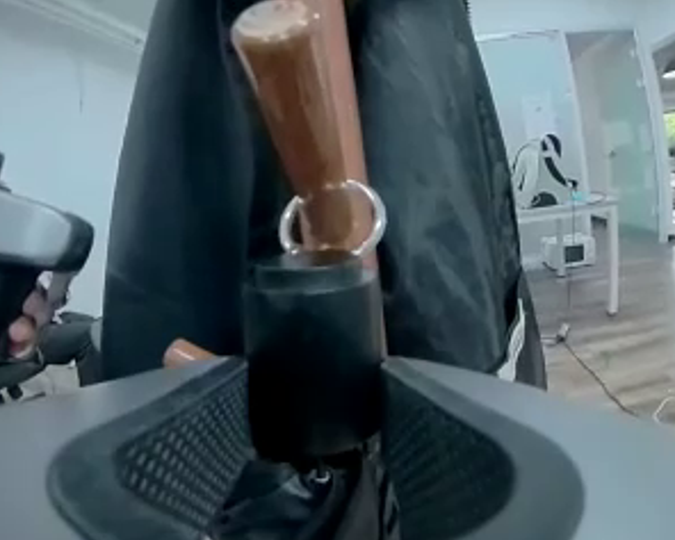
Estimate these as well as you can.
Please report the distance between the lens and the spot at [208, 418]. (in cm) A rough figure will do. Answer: 9
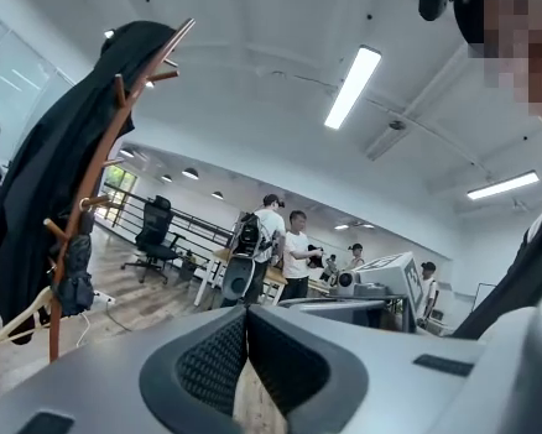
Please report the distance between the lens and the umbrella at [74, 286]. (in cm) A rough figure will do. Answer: 30
